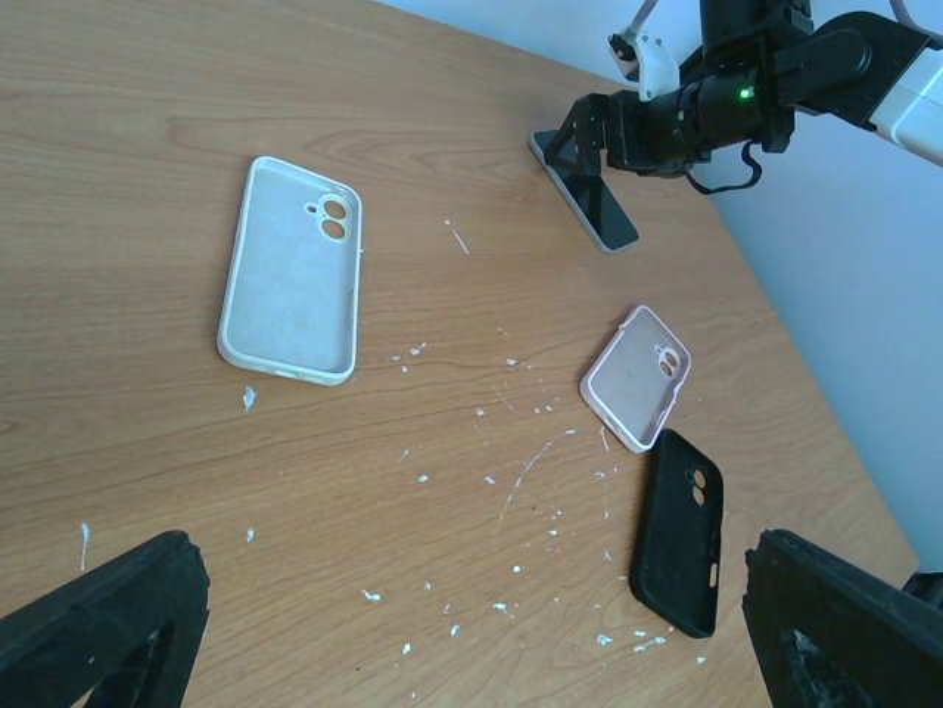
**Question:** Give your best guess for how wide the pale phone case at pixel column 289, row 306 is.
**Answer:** 3.1in

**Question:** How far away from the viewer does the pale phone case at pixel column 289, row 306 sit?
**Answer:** 13.4in

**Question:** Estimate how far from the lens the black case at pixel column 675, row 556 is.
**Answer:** 16.7in

